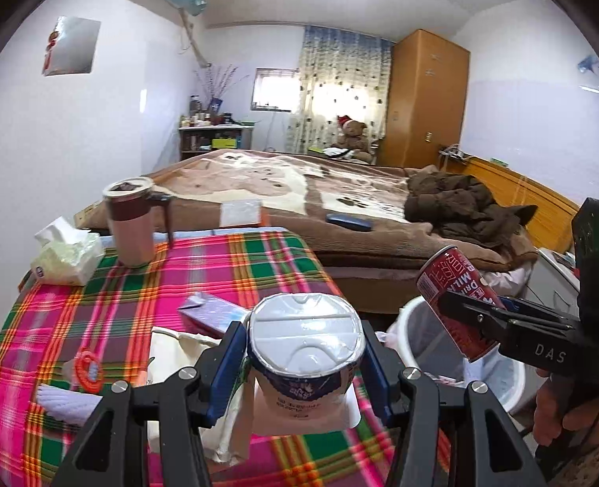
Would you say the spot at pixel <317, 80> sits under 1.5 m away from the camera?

no

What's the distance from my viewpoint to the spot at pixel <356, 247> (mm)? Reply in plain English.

The camera is separated from the spot at pixel <356, 247> by 632 mm.

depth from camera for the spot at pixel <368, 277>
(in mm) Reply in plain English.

The camera is separated from the spot at pixel <368, 277> by 650 mm.

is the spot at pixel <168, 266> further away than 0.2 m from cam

yes

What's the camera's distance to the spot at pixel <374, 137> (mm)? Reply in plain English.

Measured from the camera, the spot at pixel <374, 137> is 2428 mm away.

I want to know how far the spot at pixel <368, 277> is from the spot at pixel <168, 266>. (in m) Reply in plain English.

From the spot at pixel <368, 277> to the spot at pixel <168, 266> it is 0.503 m.

